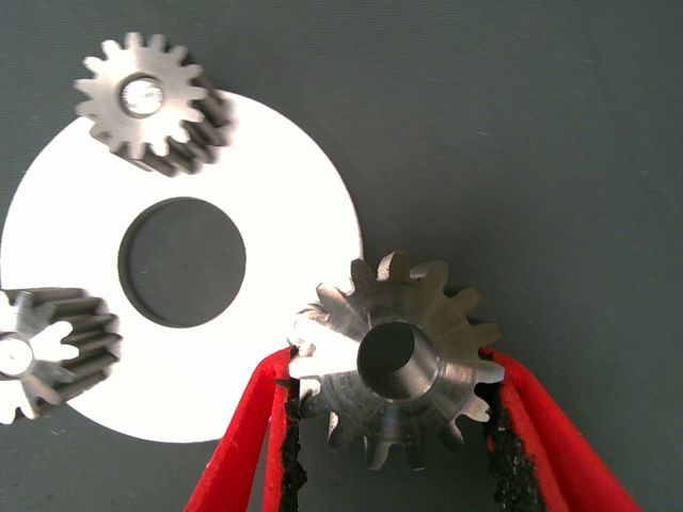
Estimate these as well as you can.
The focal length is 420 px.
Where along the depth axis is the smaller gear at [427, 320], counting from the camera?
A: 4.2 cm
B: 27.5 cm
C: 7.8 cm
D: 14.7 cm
C: 7.8 cm
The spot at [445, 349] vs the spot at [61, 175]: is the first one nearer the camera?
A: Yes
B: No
A: Yes
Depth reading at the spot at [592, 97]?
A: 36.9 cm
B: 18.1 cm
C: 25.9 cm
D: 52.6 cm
B: 18.1 cm
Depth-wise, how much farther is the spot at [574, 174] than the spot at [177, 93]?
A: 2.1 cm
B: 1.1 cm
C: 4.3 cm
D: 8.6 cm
C: 4.3 cm
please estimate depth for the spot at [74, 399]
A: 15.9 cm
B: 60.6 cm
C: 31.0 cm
A: 15.9 cm
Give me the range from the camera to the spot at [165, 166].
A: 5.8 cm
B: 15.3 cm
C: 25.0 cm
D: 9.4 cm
B: 15.3 cm
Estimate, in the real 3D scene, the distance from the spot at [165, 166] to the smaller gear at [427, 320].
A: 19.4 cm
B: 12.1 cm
B: 12.1 cm
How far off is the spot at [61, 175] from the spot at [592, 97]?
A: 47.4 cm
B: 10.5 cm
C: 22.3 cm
C: 22.3 cm
